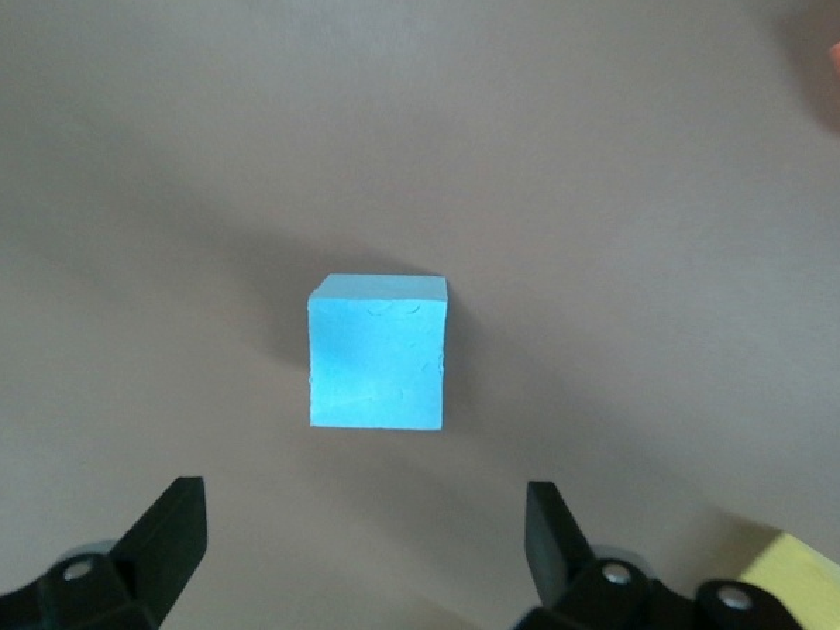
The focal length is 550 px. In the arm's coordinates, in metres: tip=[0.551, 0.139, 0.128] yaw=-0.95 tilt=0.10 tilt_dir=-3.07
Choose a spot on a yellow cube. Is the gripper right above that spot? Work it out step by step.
Yellow cube: pixel (797, 572)
Where the gripper would land: (389, 395)
Offset right in the picture ≈ 0.215 m
Offset up in the picture ≈ -0.118 m
Picture right, in the arm's axes = (cos(yaw), sin(yaw)) = (cos(-0.95), sin(-0.95)) = (0.582, -0.813)
Picture up, in the arm's axes = (-sin(yaw), cos(yaw)) = (0.813, 0.582)
Move = offset right × picture right + offset up × picture up = 0.215 × (0.582, -0.813) + (-0.118) × (0.813, 0.582) = (0.029, -0.243) m
Target = tip + move = (0.551, 0.139) + (0.029, -0.243) = (0.580, -0.104) m
Distance to move = √(0.029² + (-0.243)²) = 0.245 m
Lined up (within 0.02 m)? 0.245 ≥ 0.02, so no
